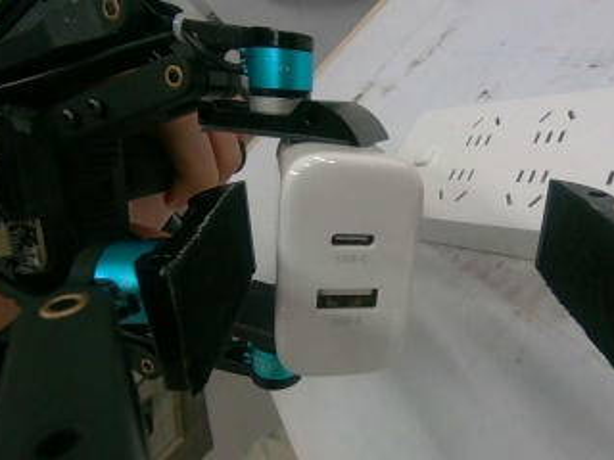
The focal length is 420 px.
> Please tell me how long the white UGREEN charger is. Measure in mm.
42
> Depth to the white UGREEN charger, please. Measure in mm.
71
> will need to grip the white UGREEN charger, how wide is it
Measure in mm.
23
